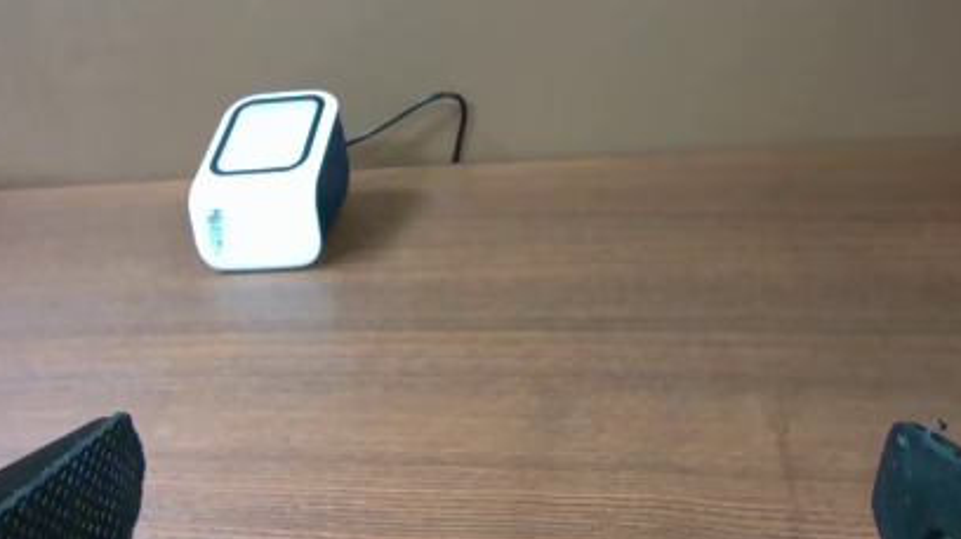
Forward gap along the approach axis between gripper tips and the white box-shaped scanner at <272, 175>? 0.386 metres
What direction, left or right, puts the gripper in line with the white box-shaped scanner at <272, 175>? left
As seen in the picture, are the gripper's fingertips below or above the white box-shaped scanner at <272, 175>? below
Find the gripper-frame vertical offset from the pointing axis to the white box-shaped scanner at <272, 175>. 0.137 metres down
